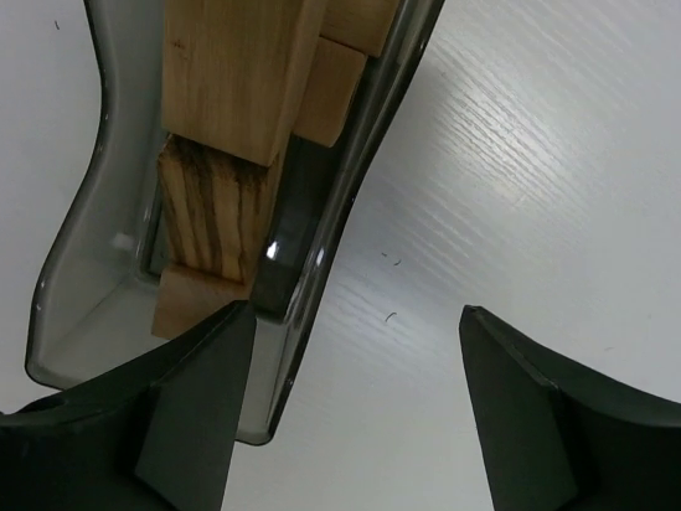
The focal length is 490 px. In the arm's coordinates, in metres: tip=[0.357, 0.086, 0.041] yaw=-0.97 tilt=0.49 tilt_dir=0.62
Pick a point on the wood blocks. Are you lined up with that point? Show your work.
Wood blocks: pixel (236, 52)
Going straight down, the gripper lands at: (355, 247)
Offset right in the image: about -0.024 m
Offset up in the image: about 0.075 m
Image right, in the arm's axes = (cos(yaw), sin(yaw)) = (cos(-0.97), sin(-0.97)) = (0.565, -0.825)
Image up, in the arm's axes = (-sin(yaw), cos(yaw)) = (0.825, 0.565)
Move = offset right * image right + offset up * image up = -0.024 * (0.565, -0.825) + 0.075 * (0.825, 0.565) = (0.048, 0.062) m
Goal = tip + move = (0.357, 0.086) + (0.048, 0.062) = (0.405, 0.148) m
Length of the move = sqrt(0.048^2 + 0.062^2) = 0.078 m
Lined up (within 0.02 m)? 0.078 >= 0.02, so no
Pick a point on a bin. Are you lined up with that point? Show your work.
Bin: pixel (341, 201)
Going straight down, the gripper lands at: (355, 247)
Offset right in the image: about -0.004 m
Offset up in the image: about 0.020 m
Image right, in the arm's axes = (cos(yaw), sin(yaw)) = (cos(-0.97), sin(-0.97)) = (0.565, -0.825)
Image up, in the arm's axes = (-sin(yaw), cos(yaw)) = (0.825, 0.565)
Move = offset right * image right + offset up * image up = -0.004 * (0.565, -0.825) + 0.020 * (0.825, 0.565) = (0.014, 0.015) m
Goal = tip + move = (0.357, 0.086) + (0.014, 0.015) = (0.371, 0.101) m
Length of the move = sqrt(0.014^2 + 0.015^2) = 0.021 m
Lined up (within 0.02 m)? 0.021 >= 0.02, so no
